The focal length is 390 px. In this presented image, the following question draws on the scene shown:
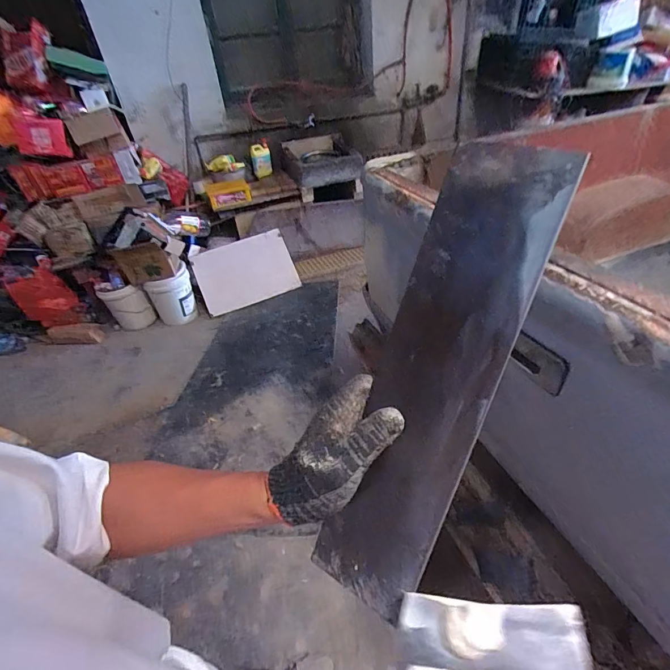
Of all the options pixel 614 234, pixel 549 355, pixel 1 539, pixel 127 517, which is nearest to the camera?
pixel 1 539

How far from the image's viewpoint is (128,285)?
1.778 meters

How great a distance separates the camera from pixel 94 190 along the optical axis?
57.81 inches

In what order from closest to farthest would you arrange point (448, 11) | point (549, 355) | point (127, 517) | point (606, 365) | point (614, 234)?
point (127, 517) < point (606, 365) < point (549, 355) < point (614, 234) < point (448, 11)

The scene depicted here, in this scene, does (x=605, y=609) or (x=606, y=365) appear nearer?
(x=606, y=365)

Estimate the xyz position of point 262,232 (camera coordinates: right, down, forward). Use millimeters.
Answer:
(-402, -568, 2181)

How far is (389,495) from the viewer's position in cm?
31.4

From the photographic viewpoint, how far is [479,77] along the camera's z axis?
209.8 centimetres

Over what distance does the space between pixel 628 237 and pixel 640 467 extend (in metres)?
0.962

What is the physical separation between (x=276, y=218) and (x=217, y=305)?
588 mm

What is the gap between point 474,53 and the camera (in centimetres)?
204.0

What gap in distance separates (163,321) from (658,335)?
1.977 m

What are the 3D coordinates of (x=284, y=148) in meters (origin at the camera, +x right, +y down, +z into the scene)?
(-0.255, -0.939, 1.972)

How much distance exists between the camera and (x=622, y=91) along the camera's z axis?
198.6cm

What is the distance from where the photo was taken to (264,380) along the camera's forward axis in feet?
6.219

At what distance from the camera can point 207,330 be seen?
81.60 inches

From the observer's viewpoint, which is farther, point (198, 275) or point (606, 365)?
point (198, 275)

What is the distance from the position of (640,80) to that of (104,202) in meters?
2.575

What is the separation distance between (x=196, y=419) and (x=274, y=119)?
142.0 cm

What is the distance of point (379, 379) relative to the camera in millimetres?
317

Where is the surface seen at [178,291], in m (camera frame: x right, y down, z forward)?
(-0.764, -0.211, 1.913)

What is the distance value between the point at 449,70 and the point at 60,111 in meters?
1.868

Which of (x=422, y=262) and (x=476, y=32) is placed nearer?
(x=422, y=262)
